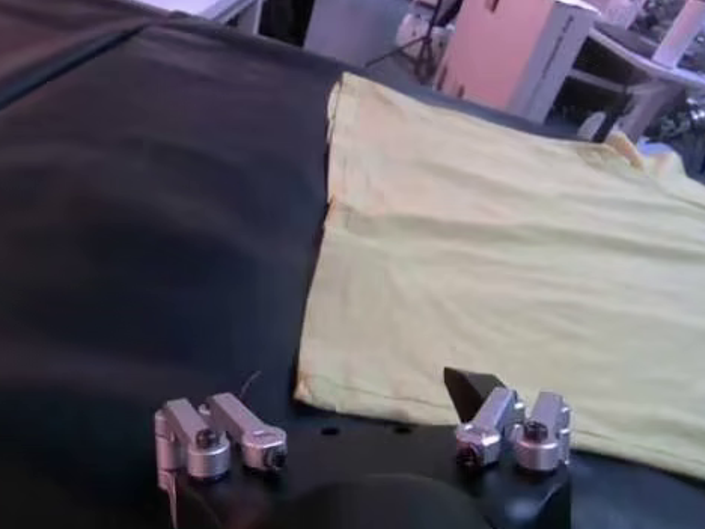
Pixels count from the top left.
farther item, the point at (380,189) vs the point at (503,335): The point at (380,189)
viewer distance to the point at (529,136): 61.1 cm
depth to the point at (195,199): 32.9 cm
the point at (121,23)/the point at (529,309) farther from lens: The point at (121,23)
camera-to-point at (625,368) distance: 31.9 cm
